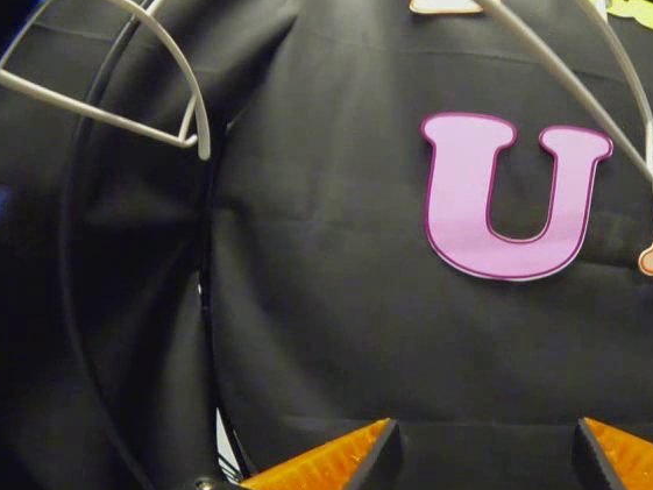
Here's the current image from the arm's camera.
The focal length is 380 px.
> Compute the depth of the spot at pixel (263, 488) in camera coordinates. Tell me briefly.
The z-distance from the camera to the spot at pixel (263, 488) is 94 millimeters.
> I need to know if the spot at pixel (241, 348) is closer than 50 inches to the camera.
yes
